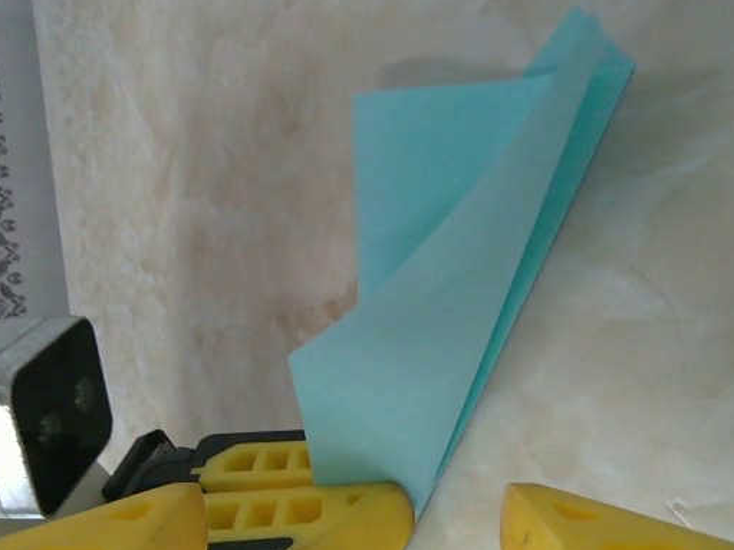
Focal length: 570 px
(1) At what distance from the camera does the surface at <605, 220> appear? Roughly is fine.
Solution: The surface at <605, 220> sits about 120 mm away.
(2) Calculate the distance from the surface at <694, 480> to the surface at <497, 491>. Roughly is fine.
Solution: Looks like 52 mm.
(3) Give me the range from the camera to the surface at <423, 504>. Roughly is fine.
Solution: Depth: 165 mm.
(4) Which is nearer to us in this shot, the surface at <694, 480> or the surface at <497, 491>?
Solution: The surface at <694, 480> is nearer.
